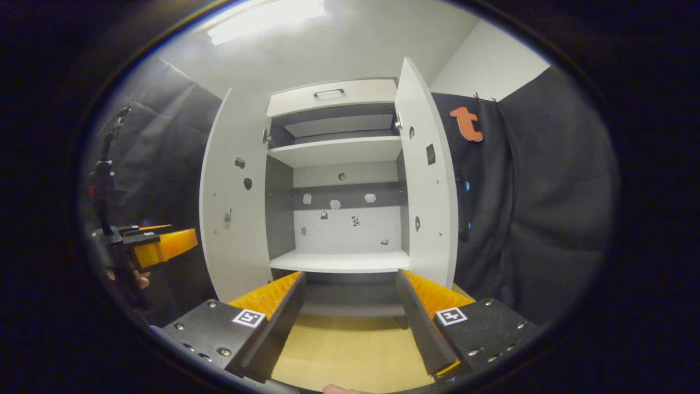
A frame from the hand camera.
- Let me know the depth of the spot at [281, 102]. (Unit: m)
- 0.546 meters
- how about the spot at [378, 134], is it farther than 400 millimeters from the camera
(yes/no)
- yes
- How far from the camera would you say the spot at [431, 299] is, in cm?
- 9.5 centimeters
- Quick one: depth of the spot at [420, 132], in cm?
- 32.9 centimeters
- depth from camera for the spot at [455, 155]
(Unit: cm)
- 79.7 centimeters
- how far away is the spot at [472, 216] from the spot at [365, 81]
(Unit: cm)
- 90.0 centimeters
